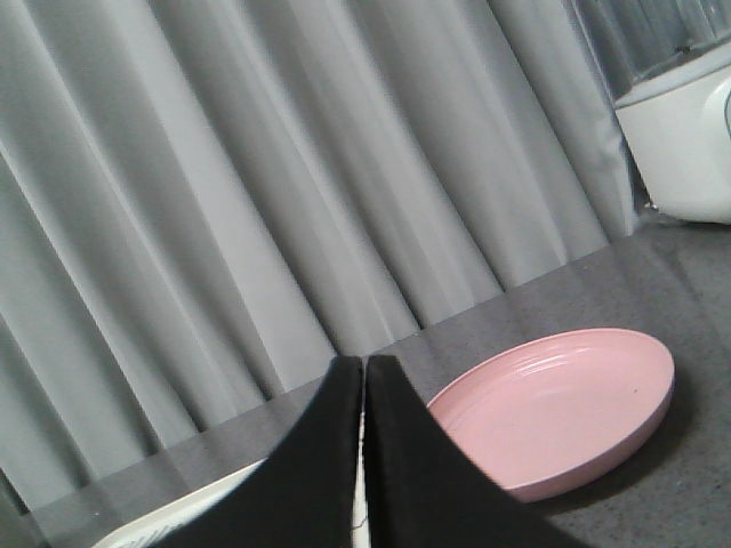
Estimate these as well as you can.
Point to a pink plate, then give the depth in inches. Answer "absent" if you can't see it.
=> (554, 404), 17.0 inches
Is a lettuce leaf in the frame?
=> nope
the depth at point (460, 271)?
=> 31.5 inches
